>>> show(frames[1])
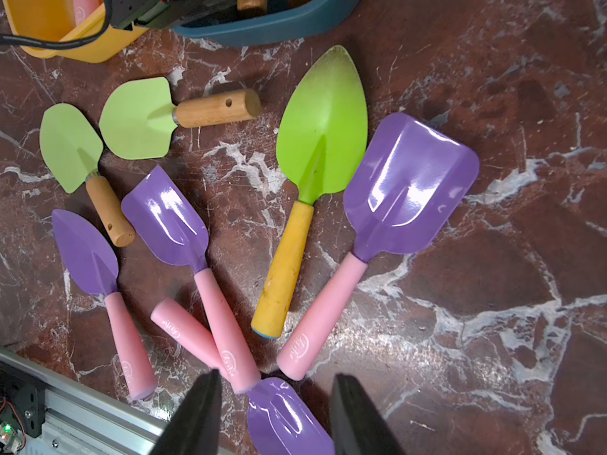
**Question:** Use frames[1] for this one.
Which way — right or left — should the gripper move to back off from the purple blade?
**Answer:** Left.

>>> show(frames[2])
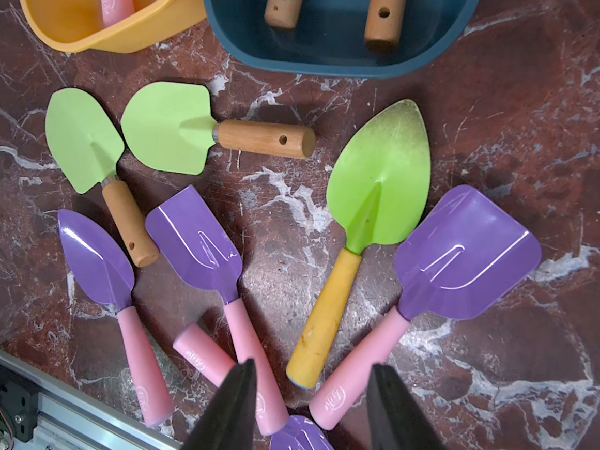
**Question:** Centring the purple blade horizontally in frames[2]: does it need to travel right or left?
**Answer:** Left.

